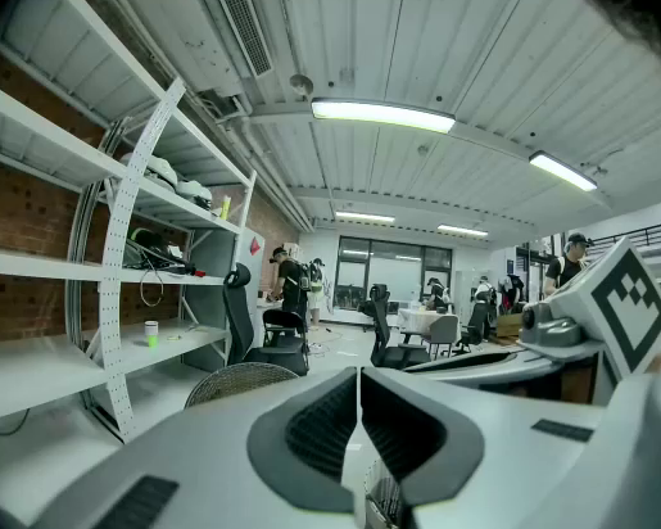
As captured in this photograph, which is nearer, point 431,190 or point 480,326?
point 480,326

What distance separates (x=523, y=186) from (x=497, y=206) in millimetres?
807

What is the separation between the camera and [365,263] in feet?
16.116

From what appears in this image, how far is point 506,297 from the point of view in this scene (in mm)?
4239

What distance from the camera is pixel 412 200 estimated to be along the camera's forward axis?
347.0cm

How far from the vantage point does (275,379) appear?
81.5 cm

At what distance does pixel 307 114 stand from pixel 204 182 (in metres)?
1.184

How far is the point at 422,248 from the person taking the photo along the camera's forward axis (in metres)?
4.801

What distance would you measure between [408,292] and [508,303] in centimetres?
317.5

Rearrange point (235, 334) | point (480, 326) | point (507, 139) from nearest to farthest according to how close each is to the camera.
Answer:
point (235, 334)
point (507, 139)
point (480, 326)

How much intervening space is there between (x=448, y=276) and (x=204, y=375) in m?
5.377

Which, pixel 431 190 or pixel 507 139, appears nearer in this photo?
pixel 507 139

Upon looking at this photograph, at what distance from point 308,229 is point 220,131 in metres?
3.352

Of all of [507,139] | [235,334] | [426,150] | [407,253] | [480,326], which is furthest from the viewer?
[407,253]

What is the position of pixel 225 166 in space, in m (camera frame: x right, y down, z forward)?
(-0.781, -0.719, 1.280)

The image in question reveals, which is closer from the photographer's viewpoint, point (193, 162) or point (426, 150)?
point (193, 162)

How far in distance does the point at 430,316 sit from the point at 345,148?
2658 millimetres

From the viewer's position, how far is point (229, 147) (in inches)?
80.12

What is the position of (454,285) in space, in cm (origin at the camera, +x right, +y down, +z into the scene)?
(337.2, 55.9, 459.3)

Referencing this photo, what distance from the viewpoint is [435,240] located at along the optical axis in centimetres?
480.7

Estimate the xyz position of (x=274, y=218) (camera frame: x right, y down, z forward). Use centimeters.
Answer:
(-113.1, -90.9, 380.1)

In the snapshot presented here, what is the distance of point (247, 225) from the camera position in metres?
2.822

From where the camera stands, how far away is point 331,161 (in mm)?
2778
